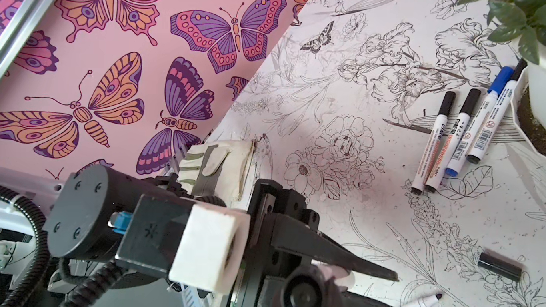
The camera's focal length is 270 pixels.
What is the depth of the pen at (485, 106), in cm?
31.8
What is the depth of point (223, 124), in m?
0.686
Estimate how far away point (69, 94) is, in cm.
58.0
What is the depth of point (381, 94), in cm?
43.9
